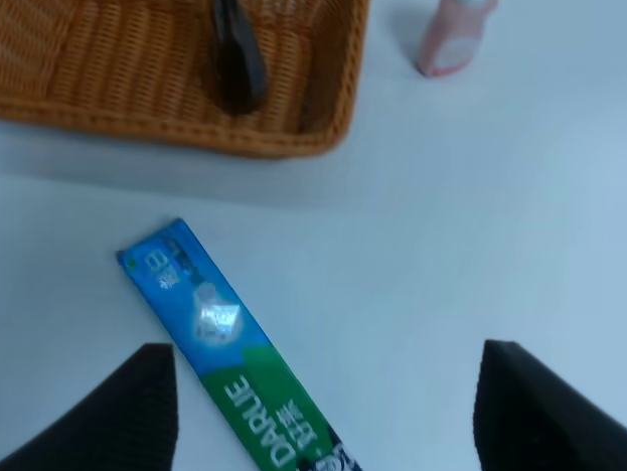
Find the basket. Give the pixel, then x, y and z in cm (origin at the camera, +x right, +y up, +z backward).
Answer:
(322, 134), at (0.6, 7.3, -43.5)

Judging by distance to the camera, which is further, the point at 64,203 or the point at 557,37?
the point at 557,37

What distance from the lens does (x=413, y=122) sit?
0.541 metres

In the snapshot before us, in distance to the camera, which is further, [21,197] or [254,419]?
[21,197]

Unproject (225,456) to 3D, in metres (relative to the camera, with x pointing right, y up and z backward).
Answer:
(-0.012, -0.029, -0.081)

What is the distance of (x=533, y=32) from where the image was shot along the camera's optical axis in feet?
1.877

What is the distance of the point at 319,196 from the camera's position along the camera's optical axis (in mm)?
517

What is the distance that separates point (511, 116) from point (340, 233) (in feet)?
0.624

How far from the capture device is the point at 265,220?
0.508m

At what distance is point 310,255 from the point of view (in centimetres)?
50.1

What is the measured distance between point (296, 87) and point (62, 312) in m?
0.268

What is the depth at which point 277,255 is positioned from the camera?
1.640 ft

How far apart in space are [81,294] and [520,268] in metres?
0.357

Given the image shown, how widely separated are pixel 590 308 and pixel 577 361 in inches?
1.80

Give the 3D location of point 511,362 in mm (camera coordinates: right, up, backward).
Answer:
(34, -22, -105)

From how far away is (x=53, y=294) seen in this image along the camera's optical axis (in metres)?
0.483

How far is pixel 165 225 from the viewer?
503mm
